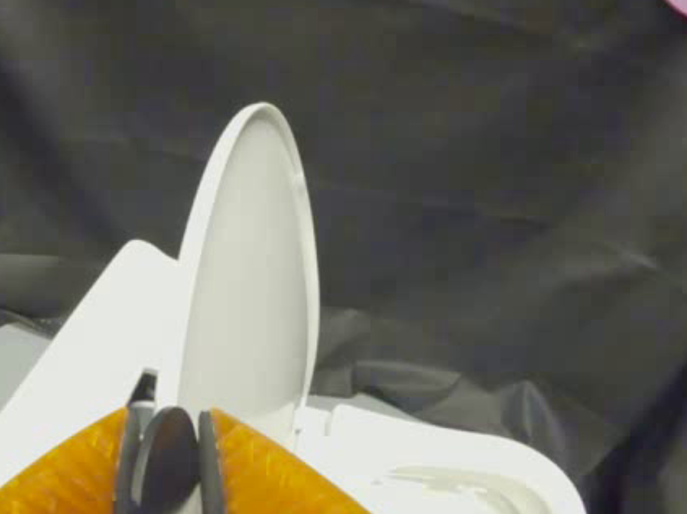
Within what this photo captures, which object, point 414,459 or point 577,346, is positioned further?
point 577,346

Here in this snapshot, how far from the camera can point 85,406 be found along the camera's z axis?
12.69 inches

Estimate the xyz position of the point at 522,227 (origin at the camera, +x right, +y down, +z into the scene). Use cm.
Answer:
(36.7, -5.7, 101.2)

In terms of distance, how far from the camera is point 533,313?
3.718 ft

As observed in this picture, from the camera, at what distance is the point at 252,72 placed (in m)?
0.81

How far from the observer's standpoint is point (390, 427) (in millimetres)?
615

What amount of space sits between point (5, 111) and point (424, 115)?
32.21 inches

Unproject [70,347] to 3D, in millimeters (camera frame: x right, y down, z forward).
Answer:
(-205, 86, 361)

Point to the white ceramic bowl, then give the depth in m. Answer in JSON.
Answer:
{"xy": [504, 511], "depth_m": 0.638}

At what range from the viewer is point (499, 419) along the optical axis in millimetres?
1294

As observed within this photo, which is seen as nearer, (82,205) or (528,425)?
(82,205)

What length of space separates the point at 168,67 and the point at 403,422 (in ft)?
2.40

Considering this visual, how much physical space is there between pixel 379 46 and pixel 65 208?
753mm

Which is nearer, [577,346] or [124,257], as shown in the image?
[124,257]

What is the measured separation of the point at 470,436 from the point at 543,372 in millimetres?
671

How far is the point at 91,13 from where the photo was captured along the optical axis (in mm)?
722

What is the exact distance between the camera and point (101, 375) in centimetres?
35.3

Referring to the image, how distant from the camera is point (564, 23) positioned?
0.72 m
